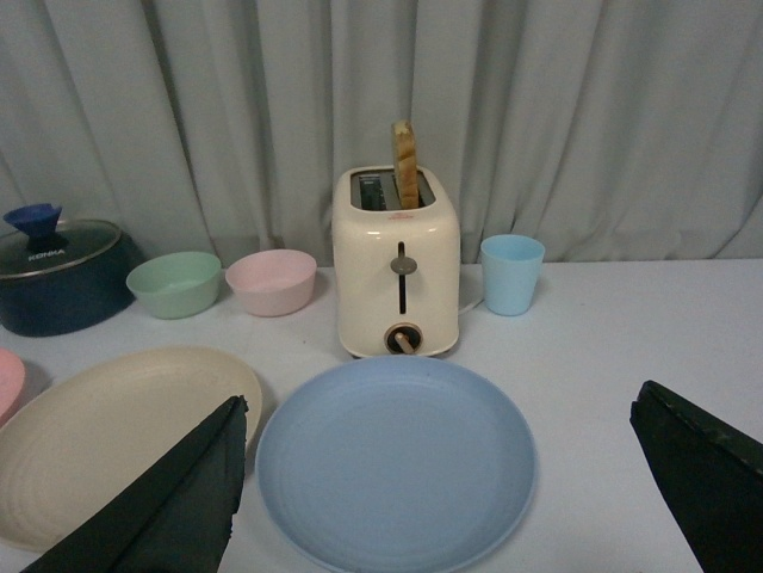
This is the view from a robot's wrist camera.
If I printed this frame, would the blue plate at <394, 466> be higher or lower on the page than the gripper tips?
lower
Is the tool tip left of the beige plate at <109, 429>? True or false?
false
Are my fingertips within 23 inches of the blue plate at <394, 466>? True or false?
true
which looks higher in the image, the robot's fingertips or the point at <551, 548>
the robot's fingertips
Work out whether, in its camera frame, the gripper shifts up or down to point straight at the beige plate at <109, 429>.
down
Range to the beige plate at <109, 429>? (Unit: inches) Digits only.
17.4
